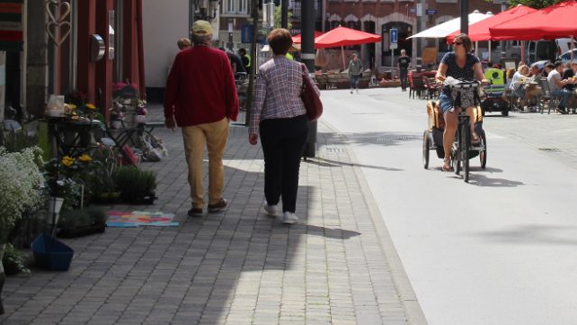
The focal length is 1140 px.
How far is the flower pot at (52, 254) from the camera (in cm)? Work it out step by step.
Opposite edges: (31, 251), (74, 251)
Physical size ~ 27.2 cm
Apparent size = 74 - 31 = 43 px
Depth = focal length * physical size / apparent size = 1140 * 27.2 / 43 = 721.1 cm
